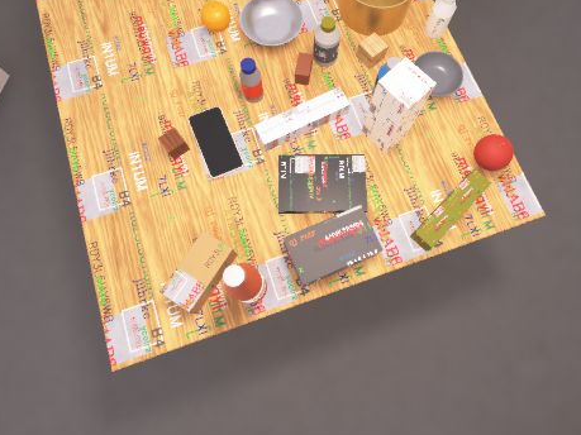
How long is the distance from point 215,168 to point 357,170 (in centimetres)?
29.6

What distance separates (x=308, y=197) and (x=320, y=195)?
0.087 ft

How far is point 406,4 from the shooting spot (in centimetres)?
86.8

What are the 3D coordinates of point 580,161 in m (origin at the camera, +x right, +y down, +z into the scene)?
(1.156, -0.225, 1.579)

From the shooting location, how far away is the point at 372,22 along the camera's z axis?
2.931 feet

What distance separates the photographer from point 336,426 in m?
1.380

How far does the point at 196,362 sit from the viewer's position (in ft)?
4.716

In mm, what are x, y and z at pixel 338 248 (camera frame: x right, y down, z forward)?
(90, 57, 761)

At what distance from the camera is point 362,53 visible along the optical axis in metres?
0.898

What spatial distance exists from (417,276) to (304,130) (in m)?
0.852

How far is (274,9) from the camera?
951 mm

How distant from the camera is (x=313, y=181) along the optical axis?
2.773ft

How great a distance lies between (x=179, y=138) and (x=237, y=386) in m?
0.926

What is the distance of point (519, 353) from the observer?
1418 mm

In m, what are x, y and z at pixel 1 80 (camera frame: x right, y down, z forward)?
(-1.146, -0.550, 1.670)

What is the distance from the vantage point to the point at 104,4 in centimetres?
97.4
